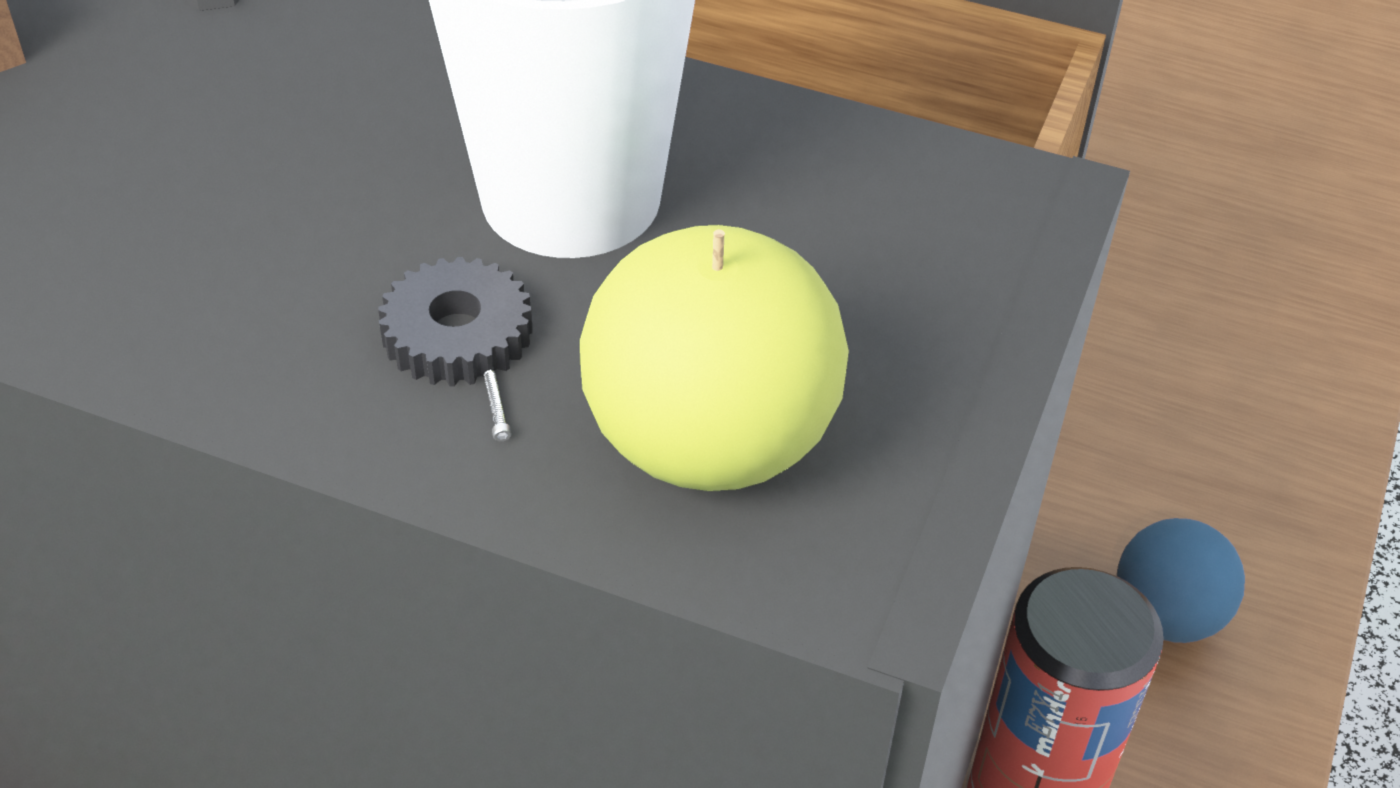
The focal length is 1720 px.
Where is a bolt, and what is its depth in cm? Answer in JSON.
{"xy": [500, 424], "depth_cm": 42.5}
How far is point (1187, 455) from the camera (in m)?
0.845
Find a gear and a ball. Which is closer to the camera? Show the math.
Gear: pixel (459, 344), depth ~ 43.8 cm
Ball: pixel (1185, 576), depth ~ 73.2 cm
Compare the depths: 43.8 < 73.2
Answer: gear
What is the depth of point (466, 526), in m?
0.409
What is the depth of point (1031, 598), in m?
0.618
